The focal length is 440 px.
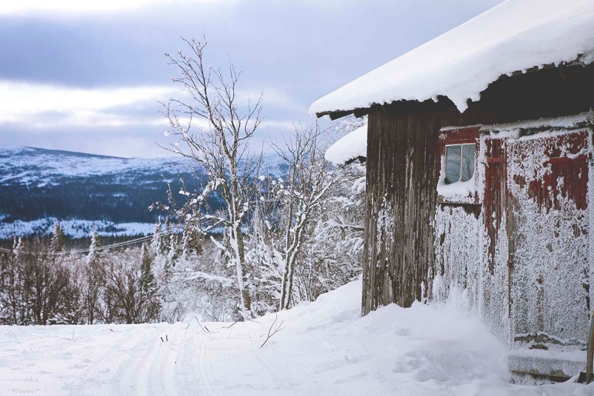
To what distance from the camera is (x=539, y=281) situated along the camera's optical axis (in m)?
4.23

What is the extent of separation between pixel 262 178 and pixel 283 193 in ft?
4.35

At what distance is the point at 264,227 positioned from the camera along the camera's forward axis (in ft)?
64.5

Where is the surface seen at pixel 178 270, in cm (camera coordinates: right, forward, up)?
(-1380, 5144, -847)

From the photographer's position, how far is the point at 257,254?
1803 centimetres

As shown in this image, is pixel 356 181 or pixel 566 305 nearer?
pixel 566 305

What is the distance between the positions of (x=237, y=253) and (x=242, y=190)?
3.18 m

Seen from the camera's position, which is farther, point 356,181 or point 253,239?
point 253,239

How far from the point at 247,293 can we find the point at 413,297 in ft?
37.5

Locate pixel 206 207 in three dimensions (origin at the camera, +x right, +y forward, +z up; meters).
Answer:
(-3.47, 16.91, -0.37)

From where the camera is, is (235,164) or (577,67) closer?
(577,67)

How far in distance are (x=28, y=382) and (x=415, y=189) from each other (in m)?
4.81

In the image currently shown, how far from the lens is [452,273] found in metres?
5.25

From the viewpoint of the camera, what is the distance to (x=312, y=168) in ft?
56.4

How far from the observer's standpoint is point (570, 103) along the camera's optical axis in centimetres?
416

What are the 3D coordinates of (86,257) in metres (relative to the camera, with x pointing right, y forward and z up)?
(-36.55, 76.62, -10.31)

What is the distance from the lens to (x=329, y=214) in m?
17.1

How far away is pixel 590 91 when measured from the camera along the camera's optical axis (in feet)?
13.1

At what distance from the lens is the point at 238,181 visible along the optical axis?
54.9 ft

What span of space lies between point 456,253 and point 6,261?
3934 cm

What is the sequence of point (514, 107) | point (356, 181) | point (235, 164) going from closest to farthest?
1. point (514, 107)
2. point (356, 181)
3. point (235, 164)

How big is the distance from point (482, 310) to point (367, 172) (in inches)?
98.7

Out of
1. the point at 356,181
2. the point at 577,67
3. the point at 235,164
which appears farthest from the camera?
the point at 235,164
